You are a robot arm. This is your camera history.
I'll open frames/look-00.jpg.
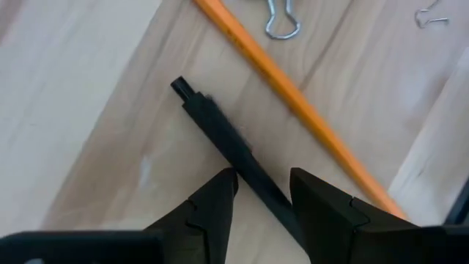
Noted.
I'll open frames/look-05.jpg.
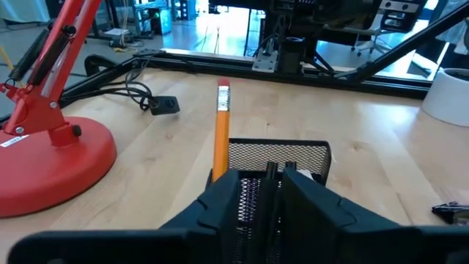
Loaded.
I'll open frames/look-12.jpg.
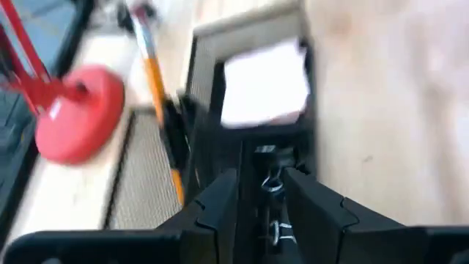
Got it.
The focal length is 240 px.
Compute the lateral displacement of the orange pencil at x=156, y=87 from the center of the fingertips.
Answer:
2.3 inches to the left
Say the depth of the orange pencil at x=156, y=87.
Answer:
around 5.6 inches
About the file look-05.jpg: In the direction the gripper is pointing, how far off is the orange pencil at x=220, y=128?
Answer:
around 1.8 inches
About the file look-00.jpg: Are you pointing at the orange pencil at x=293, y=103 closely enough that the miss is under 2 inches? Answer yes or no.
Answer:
yes
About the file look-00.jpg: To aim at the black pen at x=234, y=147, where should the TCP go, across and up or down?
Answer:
0.4 inches to the left / 0.6 inches up
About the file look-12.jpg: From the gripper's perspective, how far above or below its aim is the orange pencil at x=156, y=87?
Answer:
1.3 inches up
